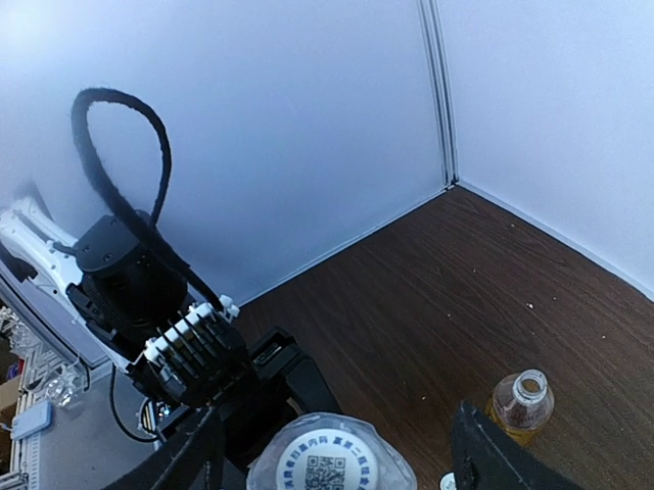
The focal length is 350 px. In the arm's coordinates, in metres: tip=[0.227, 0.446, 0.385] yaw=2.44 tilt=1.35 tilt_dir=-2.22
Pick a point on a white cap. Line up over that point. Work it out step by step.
White cap: pixel (328, 456)
Spot straight below the gripper: (360, 460)
Error right in the image ≈ -0.013 m
Error up in the image ≈ 0.002 m
Image right, in the arm's axes = (cos(yaw), sin(yaw)) = (cos(2.44), sin(2.44)) = (-0.764, 0.645)
Image up, in the arm's axes = (-sin(yaw), cos(yaw)) = (-0.645, -0.764)
Move = error right · image right + error up · image up = -0.013 · (-0.764, 0.645) + 0.002 · (-0.645, -0.764) = (0.009, -0.010) m
New position = tip + move = (0.227, 0.446) + (0.009, -0.010) = (0.236, 0.436) m
Length of the move = √(0.009² + (-0.010)²) = 0.013 m
Lined up before the move (within 0.02 m)? 0.013 < 0.02, so yes
